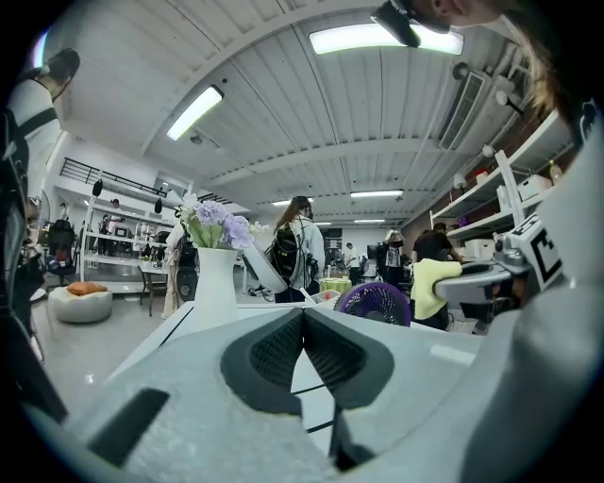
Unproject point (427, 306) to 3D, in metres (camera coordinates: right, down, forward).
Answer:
(0.154, 0.086, 0.132)

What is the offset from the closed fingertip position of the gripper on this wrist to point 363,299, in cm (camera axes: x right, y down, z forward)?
(11.1, 6.8, 14.0)

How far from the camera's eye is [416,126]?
145.1cm

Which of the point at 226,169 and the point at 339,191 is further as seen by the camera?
the point at 339,191

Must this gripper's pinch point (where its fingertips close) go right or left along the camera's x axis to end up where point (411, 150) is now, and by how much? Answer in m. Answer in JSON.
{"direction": "right", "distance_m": 1.773}

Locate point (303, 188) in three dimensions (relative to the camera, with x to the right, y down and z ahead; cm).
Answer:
(3.0, -135.5, 384.6)

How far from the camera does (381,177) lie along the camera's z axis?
118.24 inches

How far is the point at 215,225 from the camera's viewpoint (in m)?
0.22

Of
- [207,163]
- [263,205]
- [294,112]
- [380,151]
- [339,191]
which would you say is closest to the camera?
[294,112]

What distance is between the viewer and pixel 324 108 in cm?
150.4

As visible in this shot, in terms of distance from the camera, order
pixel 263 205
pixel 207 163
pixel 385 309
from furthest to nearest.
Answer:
pixel 263 205
pixel 207 163
pixel 385 309

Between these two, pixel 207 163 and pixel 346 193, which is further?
pixel 346 193

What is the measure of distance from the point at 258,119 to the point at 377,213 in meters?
4.60

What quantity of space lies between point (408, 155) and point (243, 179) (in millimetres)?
3729

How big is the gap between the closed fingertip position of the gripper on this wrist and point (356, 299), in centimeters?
17.9

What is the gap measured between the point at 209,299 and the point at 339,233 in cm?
481.5

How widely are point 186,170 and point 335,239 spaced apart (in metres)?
4.74

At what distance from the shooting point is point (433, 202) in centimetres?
325.5

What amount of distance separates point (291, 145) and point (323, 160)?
0.72 m

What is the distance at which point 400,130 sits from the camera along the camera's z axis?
63.74 inches

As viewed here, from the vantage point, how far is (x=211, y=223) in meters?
0.20

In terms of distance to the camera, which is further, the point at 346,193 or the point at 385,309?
the point at 346,193

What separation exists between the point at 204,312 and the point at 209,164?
141.64 inches

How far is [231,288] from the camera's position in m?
0.26

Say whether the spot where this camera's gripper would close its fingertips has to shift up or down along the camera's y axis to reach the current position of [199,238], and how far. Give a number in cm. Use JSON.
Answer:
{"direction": "up", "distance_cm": 5.1}

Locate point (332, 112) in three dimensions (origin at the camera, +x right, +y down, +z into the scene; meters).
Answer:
(0.413, -1.694, 1.557)

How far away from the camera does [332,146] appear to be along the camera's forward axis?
7.219ft
